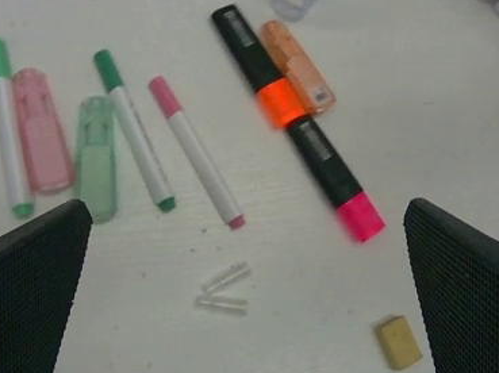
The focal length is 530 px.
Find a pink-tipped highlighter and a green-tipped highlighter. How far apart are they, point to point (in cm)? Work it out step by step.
Pink-tipped highlighter: at (202, 162), depth ≈ 37.4 cm
Green-tipped highlighter: at (130, 122), depth ≈ 36.5 cm
Difference across the image ≈ 5.6 cm
Depth difference = 37.4 - 36.5 = 0.9 cm
Distance = sqrt(difference across the image^2 + depth difference^2) = sqrt(5.6^2 + 0.9^2) = 5.7 cm
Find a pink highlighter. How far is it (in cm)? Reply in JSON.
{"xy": [49, 165], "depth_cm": 33.6}
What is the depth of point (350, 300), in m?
0.387
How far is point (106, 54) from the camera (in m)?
0.374
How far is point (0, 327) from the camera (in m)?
0.102
